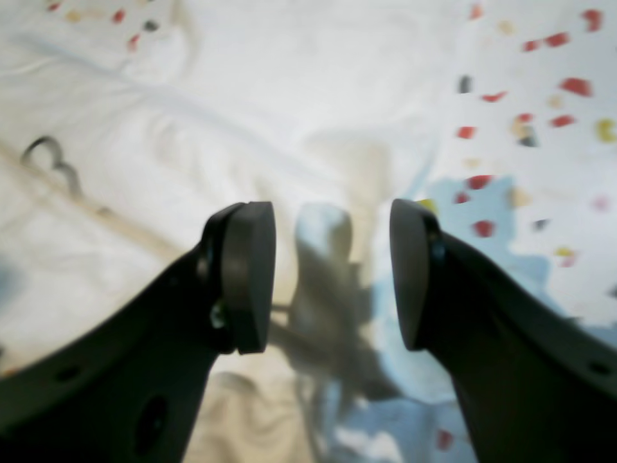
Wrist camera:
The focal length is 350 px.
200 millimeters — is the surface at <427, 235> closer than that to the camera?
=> yes
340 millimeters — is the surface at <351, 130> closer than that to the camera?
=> yes
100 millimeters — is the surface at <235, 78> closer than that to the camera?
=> no
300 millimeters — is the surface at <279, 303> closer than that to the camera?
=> yes
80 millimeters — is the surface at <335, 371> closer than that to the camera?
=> no
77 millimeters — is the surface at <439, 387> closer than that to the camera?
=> no
